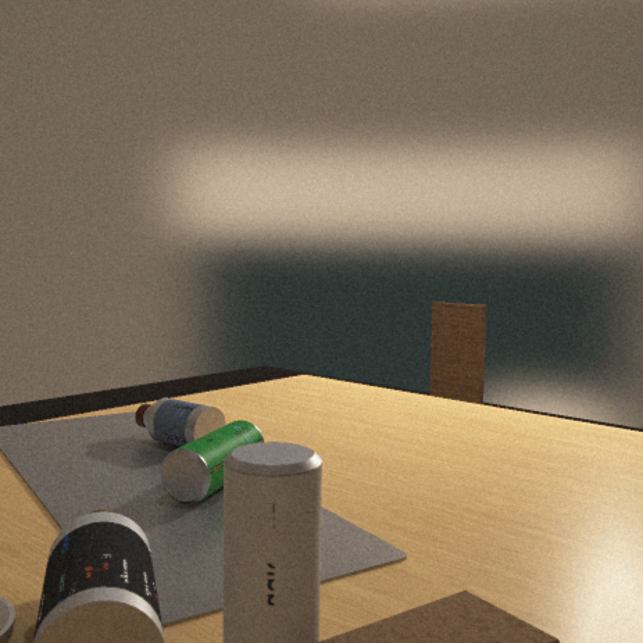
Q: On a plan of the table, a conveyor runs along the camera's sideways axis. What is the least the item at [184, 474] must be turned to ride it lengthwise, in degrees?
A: 71°.
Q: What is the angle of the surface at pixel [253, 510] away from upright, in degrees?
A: 0°.
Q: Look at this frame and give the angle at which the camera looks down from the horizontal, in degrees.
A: 6°.
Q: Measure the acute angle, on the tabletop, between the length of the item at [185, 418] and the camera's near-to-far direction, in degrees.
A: 55°.
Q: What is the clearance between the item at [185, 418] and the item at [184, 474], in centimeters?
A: 5 cm.
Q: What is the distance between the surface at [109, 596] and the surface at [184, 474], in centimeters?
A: 32 cm.
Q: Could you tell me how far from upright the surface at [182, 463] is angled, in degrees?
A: 0°.
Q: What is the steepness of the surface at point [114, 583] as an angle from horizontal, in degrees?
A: 14°.
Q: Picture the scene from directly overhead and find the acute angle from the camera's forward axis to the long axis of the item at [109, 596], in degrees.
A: 17°.
